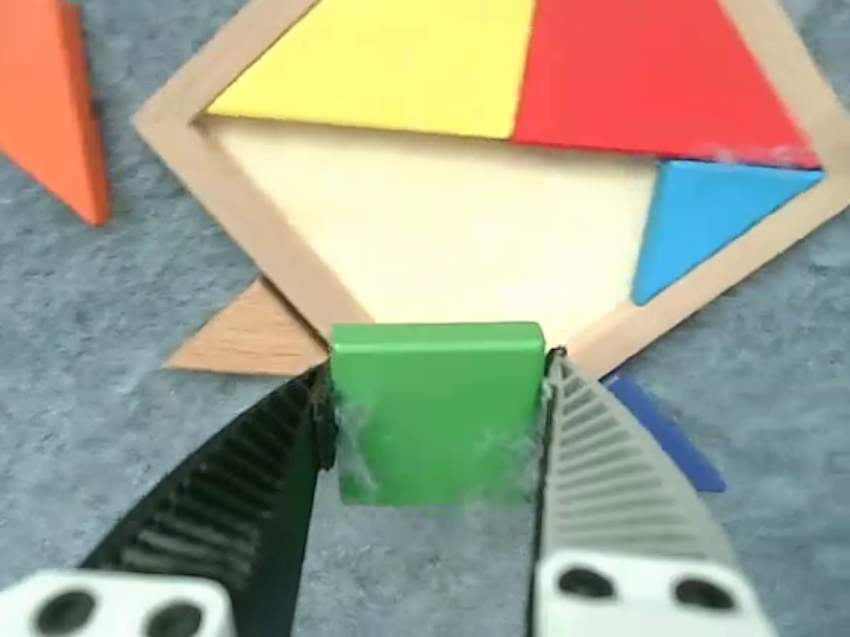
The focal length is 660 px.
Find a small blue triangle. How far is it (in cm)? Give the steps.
Position in the image: (703, 219)
Edge pixels: (675, 161), (730, 240)
Apparent span = √((730 - 675)² + (240 - 161)²) = 96 px
Physical span ≈ 2.3 cm
Distance from the camera = focal length · physical span / apparent span = 660 · 2.3 / 96 = 15.8 cm
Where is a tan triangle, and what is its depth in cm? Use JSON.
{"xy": [244, 343], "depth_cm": 16.6}
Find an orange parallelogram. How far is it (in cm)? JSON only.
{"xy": [25, 65], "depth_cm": 14.8}
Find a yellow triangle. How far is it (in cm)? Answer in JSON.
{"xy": [409, 43], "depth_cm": 14.2}
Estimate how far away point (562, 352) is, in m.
0.133
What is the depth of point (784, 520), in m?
0.186
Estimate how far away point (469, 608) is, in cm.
20.0
